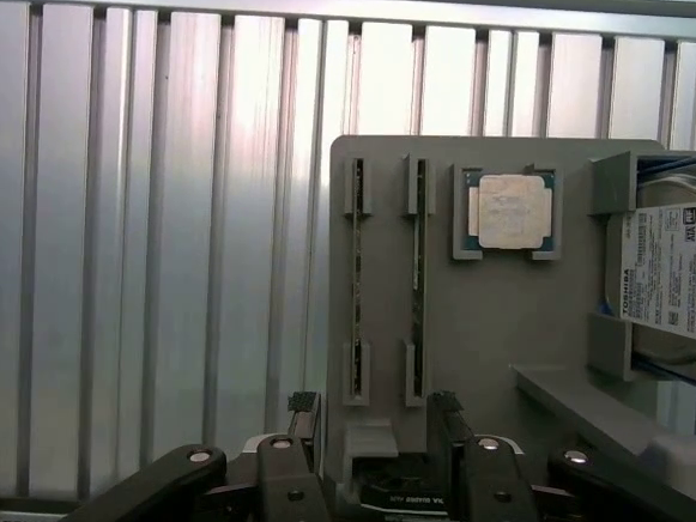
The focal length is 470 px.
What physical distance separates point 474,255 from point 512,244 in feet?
0.074

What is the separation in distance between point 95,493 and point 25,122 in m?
0.241

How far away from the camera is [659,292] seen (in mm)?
236

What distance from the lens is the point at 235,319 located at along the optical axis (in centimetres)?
29.8

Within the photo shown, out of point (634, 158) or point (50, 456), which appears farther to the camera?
point (50, 456)

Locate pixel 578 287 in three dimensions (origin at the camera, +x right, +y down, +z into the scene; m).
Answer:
(0.142, 0.017, 0.291)

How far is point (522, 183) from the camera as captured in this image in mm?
276

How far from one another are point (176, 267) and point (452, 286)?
6.79 inches

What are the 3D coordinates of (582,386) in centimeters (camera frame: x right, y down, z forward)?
(13.2, 7.0, 26.4)

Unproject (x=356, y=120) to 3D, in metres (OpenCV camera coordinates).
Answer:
(0.005, -0.088, 0.296)

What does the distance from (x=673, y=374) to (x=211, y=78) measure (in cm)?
30.8

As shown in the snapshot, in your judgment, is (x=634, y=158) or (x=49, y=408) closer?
(x=634, y=158)

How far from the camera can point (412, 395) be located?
0.273 metres

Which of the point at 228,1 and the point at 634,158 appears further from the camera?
the point at 228,1

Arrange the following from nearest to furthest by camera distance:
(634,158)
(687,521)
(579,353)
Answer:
(687,521) < (634,158) < (579,353)

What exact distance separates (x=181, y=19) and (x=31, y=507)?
32.1 centimetres

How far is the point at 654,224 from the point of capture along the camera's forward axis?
0.240 m

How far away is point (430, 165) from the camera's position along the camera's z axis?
0.265 m

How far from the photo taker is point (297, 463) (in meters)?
0.095

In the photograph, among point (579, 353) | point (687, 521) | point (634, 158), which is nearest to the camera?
point (687, 521)

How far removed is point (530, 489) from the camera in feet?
0.284

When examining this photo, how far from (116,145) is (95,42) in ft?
0.224

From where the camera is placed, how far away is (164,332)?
29.8 centimetres
